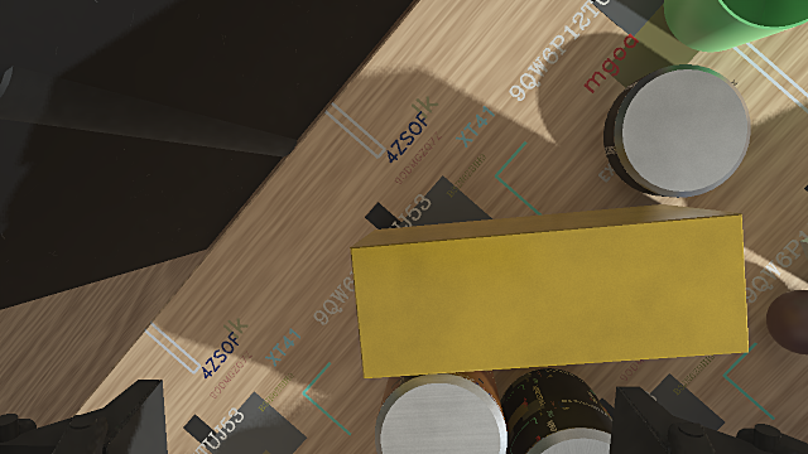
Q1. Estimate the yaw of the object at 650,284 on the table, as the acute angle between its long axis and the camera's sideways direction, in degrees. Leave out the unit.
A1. 5

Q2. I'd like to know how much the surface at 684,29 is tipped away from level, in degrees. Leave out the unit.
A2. 86

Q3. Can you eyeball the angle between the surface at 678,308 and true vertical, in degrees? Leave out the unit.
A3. 90

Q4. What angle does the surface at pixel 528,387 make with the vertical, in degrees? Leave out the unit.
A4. 0

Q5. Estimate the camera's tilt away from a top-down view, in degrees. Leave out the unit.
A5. 6

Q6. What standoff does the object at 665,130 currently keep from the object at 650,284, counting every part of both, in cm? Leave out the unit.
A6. 0.6

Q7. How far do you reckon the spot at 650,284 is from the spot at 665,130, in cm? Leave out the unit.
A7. 11.9

